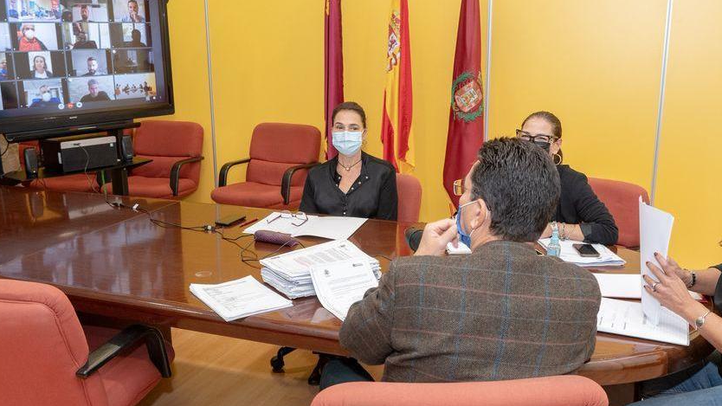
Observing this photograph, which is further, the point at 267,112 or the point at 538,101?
the point at 267,112

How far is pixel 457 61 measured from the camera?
417 centimetres

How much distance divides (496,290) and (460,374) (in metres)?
0.19

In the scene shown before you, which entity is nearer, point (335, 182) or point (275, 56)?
point (335, 182)

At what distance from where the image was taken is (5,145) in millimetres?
4138

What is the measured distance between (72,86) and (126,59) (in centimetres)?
37

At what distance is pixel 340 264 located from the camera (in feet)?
6.90

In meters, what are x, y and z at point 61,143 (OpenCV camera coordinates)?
(-1.66, -0.33, 3.74)

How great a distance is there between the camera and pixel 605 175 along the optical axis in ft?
13.9

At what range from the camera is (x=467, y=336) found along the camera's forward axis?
51.8 inches

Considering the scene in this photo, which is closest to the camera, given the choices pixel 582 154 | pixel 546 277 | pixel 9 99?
pixel 546 277

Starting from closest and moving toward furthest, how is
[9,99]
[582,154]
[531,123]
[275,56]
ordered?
1. [531,123]
2. [9,99]
3. [582,154]
4. [275,56]

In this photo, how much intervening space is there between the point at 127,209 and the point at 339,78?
1.94 metres

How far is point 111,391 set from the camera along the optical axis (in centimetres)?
194

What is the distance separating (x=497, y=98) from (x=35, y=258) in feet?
9.90

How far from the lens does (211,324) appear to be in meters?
1.86

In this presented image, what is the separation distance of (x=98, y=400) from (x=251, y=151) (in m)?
3.10

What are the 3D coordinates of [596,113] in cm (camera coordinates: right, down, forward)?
(147, -56, 416)

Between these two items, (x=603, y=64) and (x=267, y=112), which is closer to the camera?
(x=603, y=64)

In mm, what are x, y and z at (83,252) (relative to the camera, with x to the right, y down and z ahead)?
(-988, 176, 2396)

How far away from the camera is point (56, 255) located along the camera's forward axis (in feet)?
7.75

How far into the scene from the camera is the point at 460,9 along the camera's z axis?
4145 millimetres

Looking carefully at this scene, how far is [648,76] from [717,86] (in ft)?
1.23
